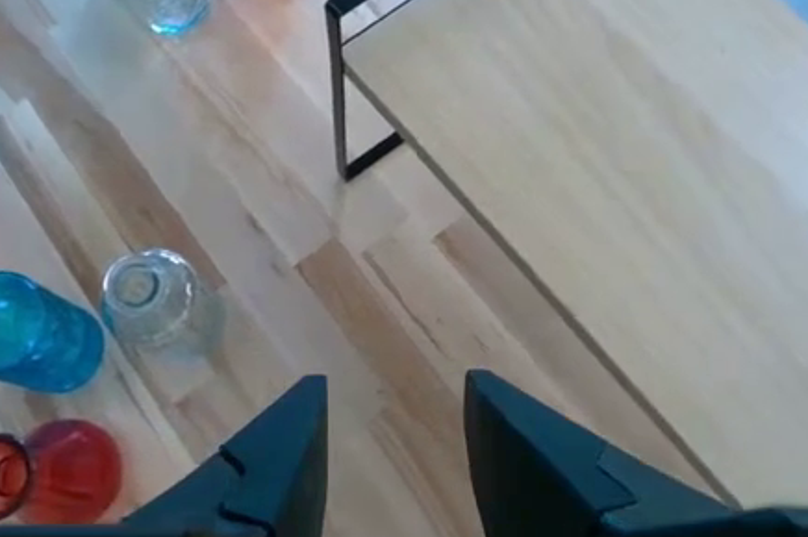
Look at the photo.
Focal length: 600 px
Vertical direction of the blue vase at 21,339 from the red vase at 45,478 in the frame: up
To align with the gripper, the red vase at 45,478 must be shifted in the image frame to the right.
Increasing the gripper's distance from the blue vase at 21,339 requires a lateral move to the right.
